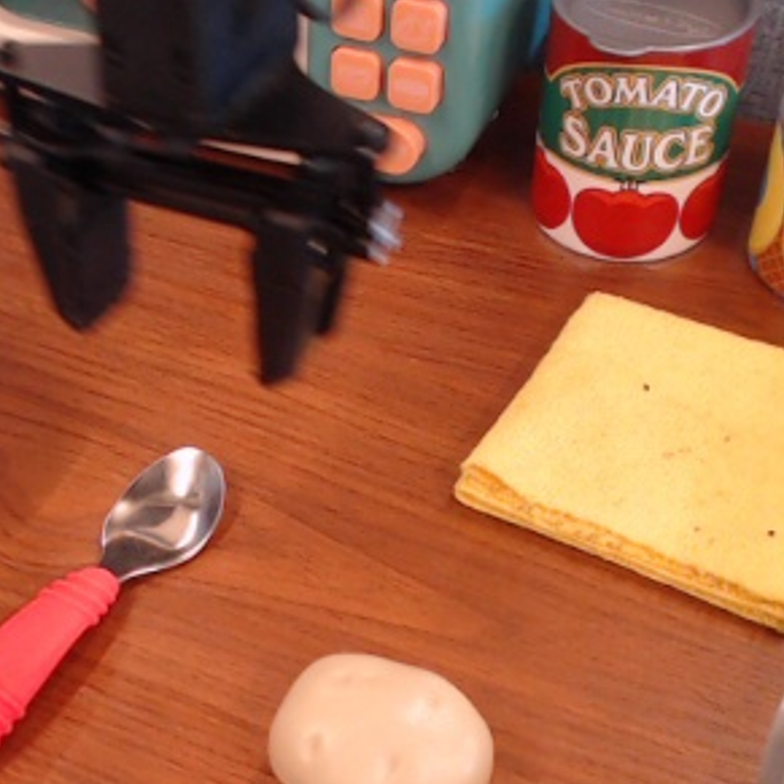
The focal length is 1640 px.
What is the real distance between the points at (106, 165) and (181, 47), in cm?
4.7
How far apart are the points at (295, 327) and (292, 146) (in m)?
0.042
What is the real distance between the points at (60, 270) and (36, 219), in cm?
1.4
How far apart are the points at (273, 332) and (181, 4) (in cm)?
7.6
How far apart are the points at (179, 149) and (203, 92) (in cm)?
3.3
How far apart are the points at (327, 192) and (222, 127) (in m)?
0.026
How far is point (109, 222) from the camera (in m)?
0.398
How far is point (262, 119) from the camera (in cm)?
34.6
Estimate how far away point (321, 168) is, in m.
0.352
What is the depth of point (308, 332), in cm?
36.8
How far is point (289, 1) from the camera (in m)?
0.359
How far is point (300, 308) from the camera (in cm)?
36.1
